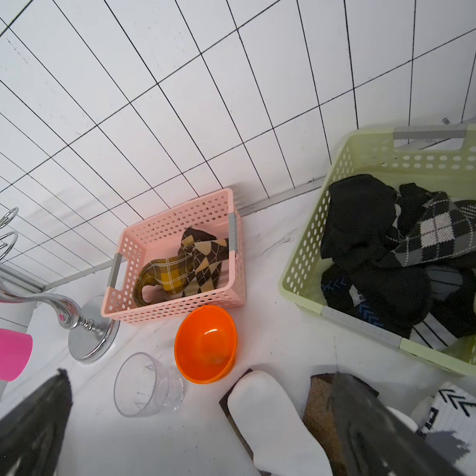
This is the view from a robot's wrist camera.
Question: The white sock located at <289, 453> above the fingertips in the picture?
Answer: no

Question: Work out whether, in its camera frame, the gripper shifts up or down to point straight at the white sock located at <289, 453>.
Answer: down

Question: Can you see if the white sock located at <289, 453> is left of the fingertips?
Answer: no

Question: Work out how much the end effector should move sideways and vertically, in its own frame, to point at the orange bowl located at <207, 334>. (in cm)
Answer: 0.9 to the right; 25.6 down

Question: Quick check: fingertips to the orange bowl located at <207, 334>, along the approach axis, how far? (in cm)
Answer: 27.9

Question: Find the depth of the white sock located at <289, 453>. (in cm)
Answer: 29.3

